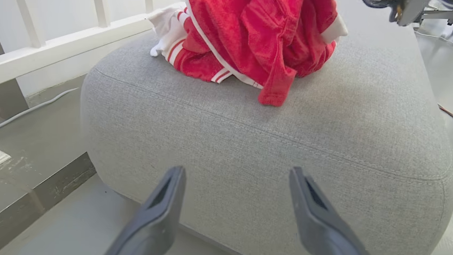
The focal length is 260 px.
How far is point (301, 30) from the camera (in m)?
0.28
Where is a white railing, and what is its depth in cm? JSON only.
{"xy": [47, 45], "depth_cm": 57.6}
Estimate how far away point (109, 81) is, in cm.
36.6
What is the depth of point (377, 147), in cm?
28.4
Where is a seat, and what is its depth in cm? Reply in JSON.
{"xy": [287, 137], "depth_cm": 29.7}
